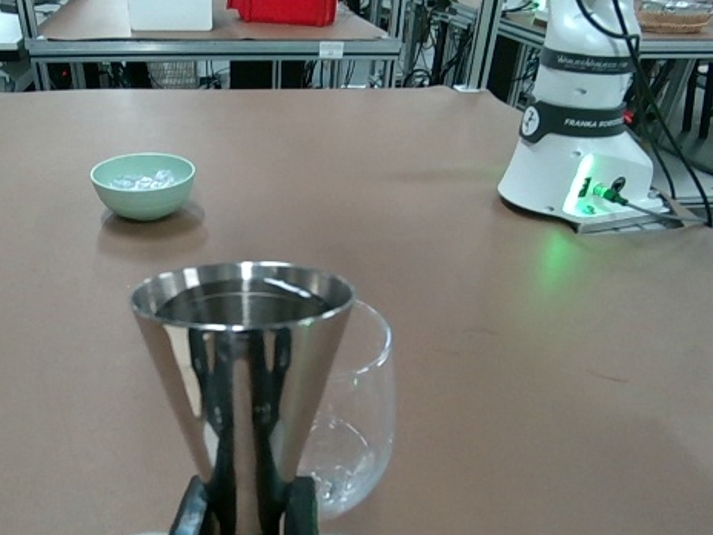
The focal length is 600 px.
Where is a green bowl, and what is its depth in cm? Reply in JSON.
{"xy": [140, 203], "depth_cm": 73.6}
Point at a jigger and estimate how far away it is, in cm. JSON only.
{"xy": [243, 334], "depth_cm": 10.3}
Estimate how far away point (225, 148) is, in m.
1.028
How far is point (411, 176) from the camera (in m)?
0.934
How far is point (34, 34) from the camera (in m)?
1.876
